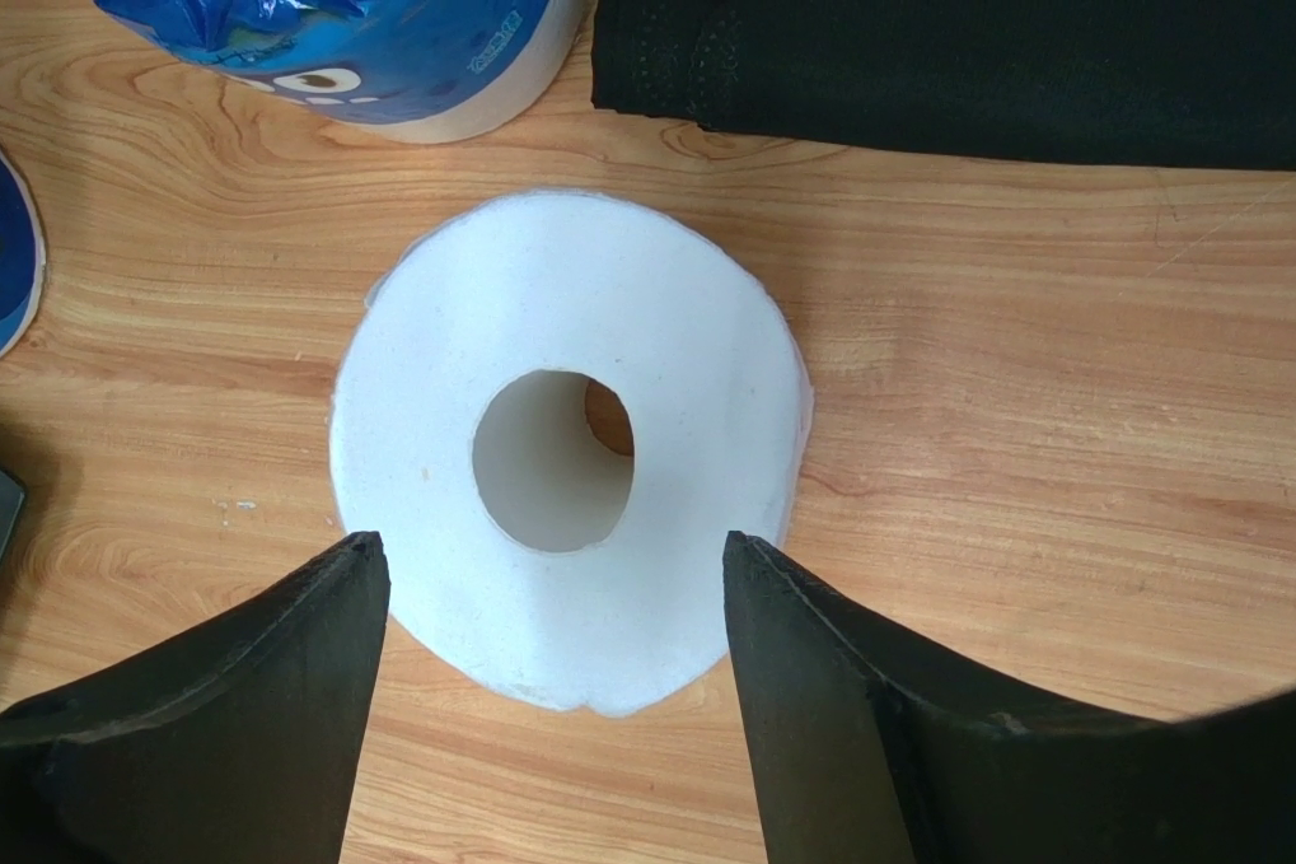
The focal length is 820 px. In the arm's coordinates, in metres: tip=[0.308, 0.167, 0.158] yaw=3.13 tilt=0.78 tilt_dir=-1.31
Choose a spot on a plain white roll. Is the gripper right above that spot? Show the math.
Plain white roll: pixel (668, 344)
Going straight down, the gripper lands at: (591, 513)
Error right in the picture ≈ 0.017 m
Error up in the picture ≈ 0.037 m
Picture right, in the arm's axes = (cos(yaw), sin(yaw)) = (cos(3.13), sin(3.13)) = (-1.000, 0.012)
Picture up, in the arm's axes = (-sin(yaw), cos(yaw)) = (-0.012, -1.000)
Move = error right × picture right + error up × picture up = 0.017 × (-1.000, 0.012) + 0.037 × (-0.012, -1.000) = (-0.017, -0.037) m
New position = tip + move = (0.308, 0.167) + (-0.017, -0.037) = (0.291, 0.130) m
Length of the move = √((-0.017)² + (-0.037)²) = 0.041 m
Lined up (within 0.02 m)? 0.041 ≥ 0.02, so no
